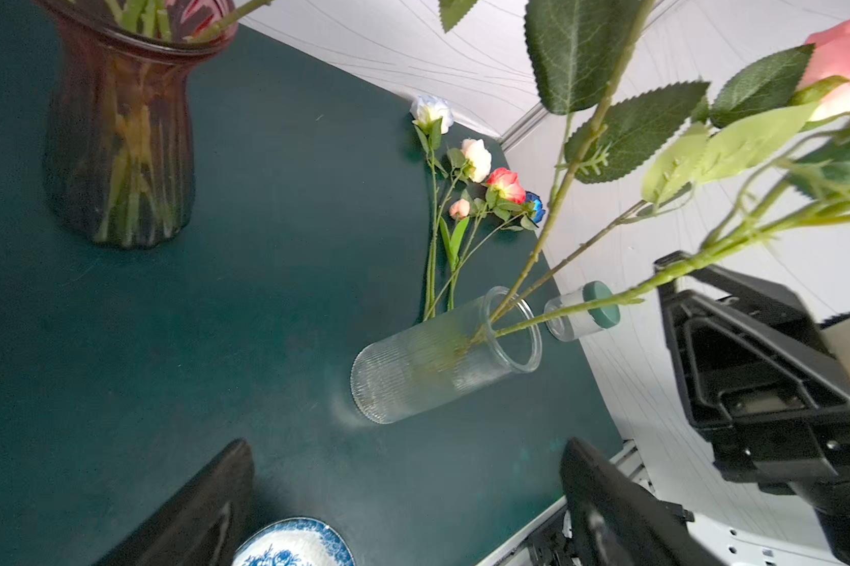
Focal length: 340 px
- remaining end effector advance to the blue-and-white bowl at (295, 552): 8.5 cm
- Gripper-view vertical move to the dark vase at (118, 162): up
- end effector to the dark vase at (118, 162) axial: 18.6 cm
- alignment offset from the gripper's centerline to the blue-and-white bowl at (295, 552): left: 9.0 cm and down: 22.6 cm
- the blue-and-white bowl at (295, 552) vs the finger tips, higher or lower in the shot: lower
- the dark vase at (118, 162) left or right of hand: left
